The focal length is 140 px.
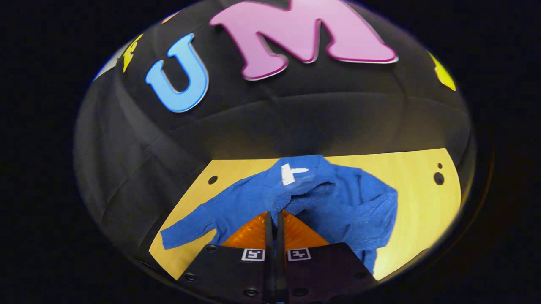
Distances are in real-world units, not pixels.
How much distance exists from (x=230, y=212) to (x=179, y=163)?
24.34 inches

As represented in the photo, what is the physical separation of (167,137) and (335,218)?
80.2 centimetres

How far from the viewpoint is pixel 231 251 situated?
59mm

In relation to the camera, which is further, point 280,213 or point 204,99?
point 204,99

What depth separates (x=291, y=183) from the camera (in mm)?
374

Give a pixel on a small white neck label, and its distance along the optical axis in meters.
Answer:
(291,173), 0.402 meters

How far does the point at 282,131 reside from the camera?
1.282ft

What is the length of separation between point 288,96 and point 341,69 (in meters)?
0.147

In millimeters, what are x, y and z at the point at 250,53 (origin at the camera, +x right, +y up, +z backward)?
(-48, 257, -216)

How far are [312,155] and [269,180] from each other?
16.4 centimetres

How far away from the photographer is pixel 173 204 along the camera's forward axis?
882mm

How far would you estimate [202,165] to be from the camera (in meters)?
0.780

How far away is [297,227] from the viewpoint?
0.329 ft

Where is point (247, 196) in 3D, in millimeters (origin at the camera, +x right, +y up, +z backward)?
(-71, -139, -389)

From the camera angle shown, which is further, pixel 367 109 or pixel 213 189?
pixel 213 189

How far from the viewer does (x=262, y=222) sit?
0.113 metres

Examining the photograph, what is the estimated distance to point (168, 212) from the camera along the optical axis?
80.0 cm

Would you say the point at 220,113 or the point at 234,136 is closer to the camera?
the point at 220,113
